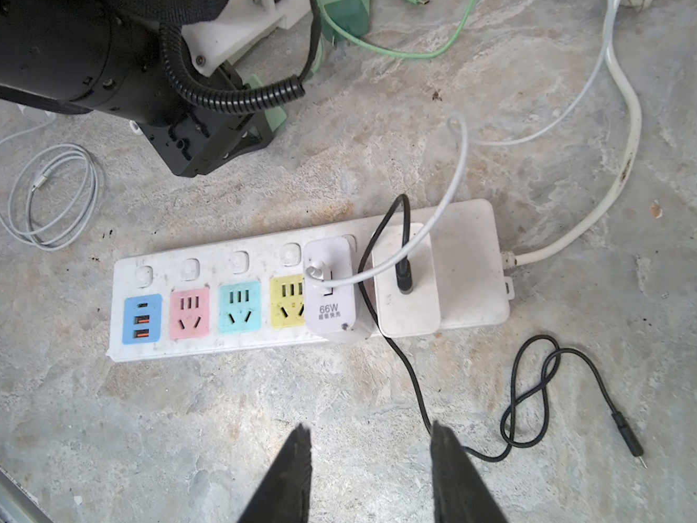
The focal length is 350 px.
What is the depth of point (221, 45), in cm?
21.6
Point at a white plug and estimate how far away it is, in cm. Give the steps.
Location: (330, 305)
Edge pixels: (303, 298), (354, 286)
Span in the image = √((354 - 303)² + (298 - 286)²) = 52 px
Physical span ≈ 2.9 cm
Distance = focal length × physical span / span in the image = 350 × 2.9 / 52 = 19.5 cm
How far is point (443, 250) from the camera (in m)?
0.240
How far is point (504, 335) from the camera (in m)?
0.249
